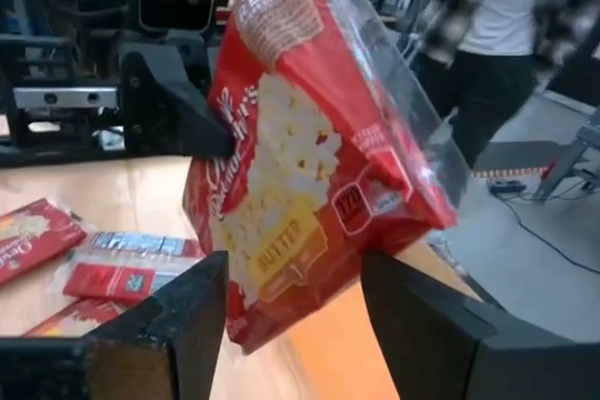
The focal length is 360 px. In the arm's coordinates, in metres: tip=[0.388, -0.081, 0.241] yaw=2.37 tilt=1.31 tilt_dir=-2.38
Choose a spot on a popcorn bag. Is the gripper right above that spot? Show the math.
Popcorn bag: at (326, 190)
Going straight down, the gripper lands at: (280, 322)
Error right in the picture ≈ 0.008 m
Error up in the picture ≈ 0.012 m
Picture right, in the arm's axes = (cos(yaw), sin(yaw)) = (cos(2.37), sin(2.37)) = (-0.717, 0.697)
Picture up, in the arm's axes = (-sin(yaw), cos(yaw)) = (-0.697, -0.717)
Move = error right * picture right + error up * picture up = 0.008 * (-0.717, 0.697) + 0.012 * (-0.697, -0.717) = (-0.014, -0.003) m
Goal = tip + move = (0.388, -0.081) + (-0.014, -0.003) = (0.374, -0.084) m
Length of the move = sqrt((-0.014)^2 + (-0.003)^2) = 0.014 m
Lined up (within 0.02 m)? 0.014 < 0.02, so yes
